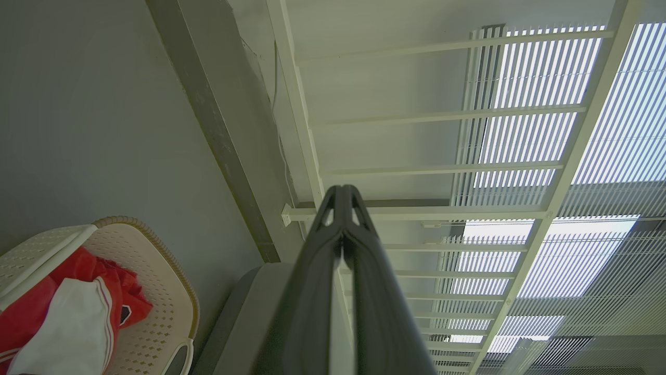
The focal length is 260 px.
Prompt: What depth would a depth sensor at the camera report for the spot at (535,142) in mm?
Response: 879 millimetres

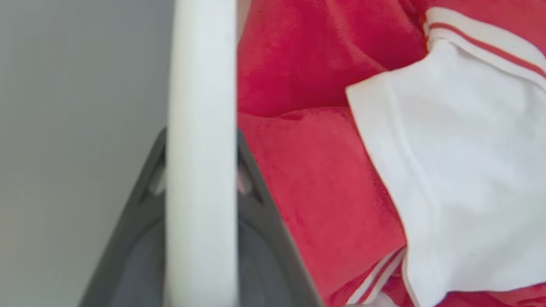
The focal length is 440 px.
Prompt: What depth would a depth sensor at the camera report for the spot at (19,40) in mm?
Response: 192 millimetres

